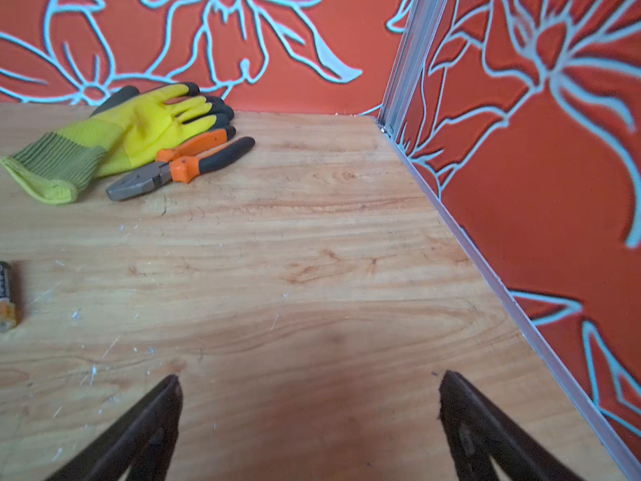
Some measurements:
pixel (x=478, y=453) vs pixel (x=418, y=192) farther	pixel (x=418, y=192)
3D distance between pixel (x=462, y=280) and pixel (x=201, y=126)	34.0 cm
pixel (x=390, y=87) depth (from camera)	48.9 cm
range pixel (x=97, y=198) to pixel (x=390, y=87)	47.1 cm
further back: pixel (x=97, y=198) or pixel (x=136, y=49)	pixel (x=136, y=49)
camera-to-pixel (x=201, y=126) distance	33.4 cm
